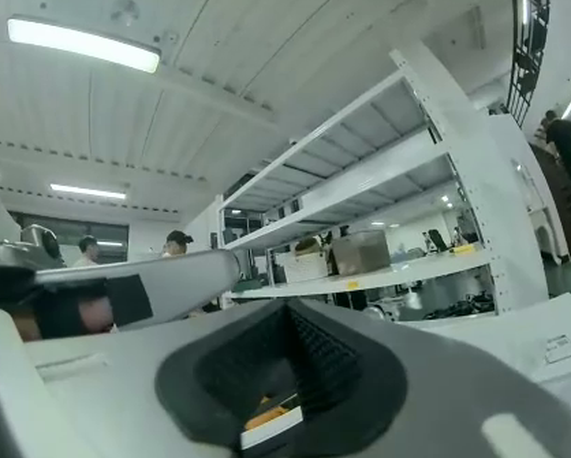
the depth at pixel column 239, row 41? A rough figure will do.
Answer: 127 cm.
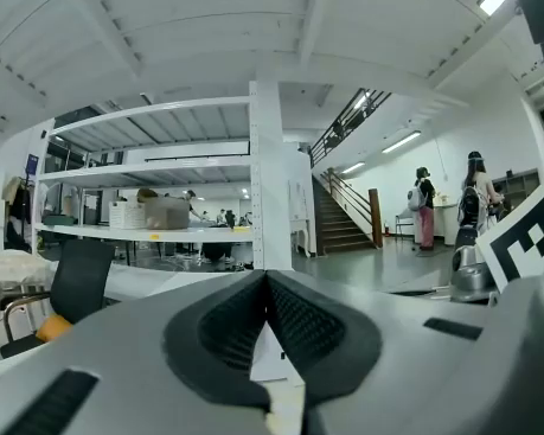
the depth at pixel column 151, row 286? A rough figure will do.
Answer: 111 cm.
